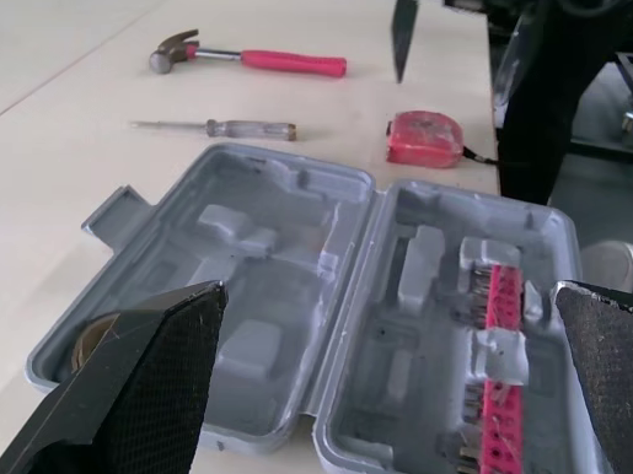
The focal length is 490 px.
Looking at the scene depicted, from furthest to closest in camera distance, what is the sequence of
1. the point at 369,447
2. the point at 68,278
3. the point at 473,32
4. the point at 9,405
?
1. the point at 473,32
2. the point at 68,278
3. the point at 9,405
4. the point at 369,447

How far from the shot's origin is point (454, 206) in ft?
1.020

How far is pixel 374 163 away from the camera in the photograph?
0.369 metres

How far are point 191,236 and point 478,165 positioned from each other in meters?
0.227

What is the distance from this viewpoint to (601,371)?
81mm

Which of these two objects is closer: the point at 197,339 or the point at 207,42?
the point at 197,339

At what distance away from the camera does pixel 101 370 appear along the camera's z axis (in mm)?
66

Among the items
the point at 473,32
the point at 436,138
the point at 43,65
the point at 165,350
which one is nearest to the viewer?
the point at 165,350

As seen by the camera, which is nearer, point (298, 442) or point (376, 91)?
point (298, 442)

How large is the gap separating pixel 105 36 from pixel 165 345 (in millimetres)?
525

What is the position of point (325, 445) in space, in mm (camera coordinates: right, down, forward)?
(3, 81, 186)

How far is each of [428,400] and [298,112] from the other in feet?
0.931

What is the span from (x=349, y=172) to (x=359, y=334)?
128mm

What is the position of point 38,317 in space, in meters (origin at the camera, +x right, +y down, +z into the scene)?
(-0.139, 0.041, 0.249)

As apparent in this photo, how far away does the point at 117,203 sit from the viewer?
275 millimetres

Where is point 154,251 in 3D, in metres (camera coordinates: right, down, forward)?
(-0.090, 0.008, 0.276)

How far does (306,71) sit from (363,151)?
138 mm

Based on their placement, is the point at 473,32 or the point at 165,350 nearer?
the point at 165,350

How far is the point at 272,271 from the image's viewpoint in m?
0.276

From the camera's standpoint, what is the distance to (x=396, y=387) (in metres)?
0.219

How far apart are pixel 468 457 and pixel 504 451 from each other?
15mm

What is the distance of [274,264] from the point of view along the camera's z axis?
0.280 m

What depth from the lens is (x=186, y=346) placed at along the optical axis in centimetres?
8.0
